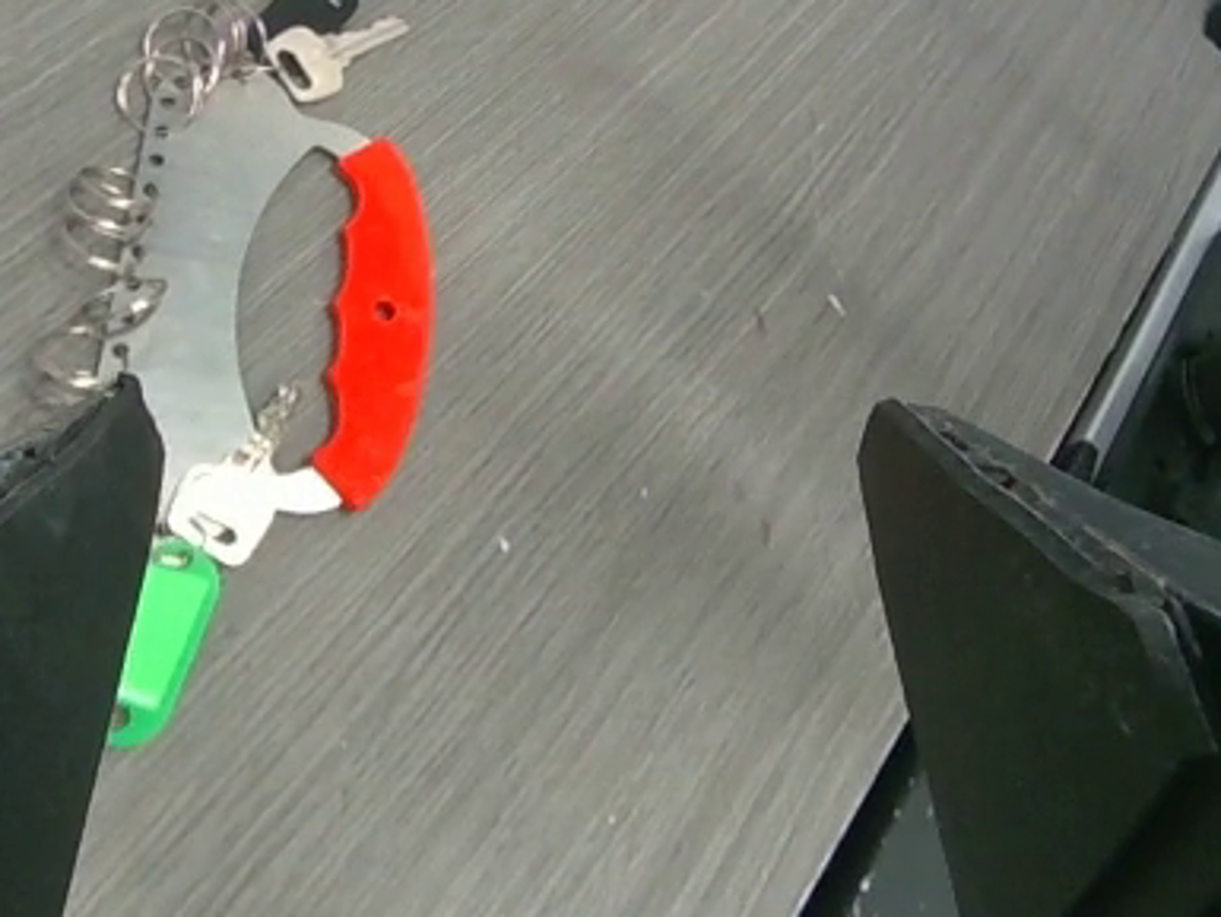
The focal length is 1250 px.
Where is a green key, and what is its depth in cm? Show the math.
Pixel: (179, 588)
Opposite edges: (142, 744), (191, 547)
Span in pixels = √((191 − 142)² + (744 − 547)²) = 203 px
Actual span ≈ 4.6 cm
Distance from the camera = focal length × actual span ÷ span in pixels = 1250 × 4.6 ÷ 203 = 28.3 cm
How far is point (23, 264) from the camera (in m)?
0.330
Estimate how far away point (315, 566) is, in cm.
32.6
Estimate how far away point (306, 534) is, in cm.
32.8
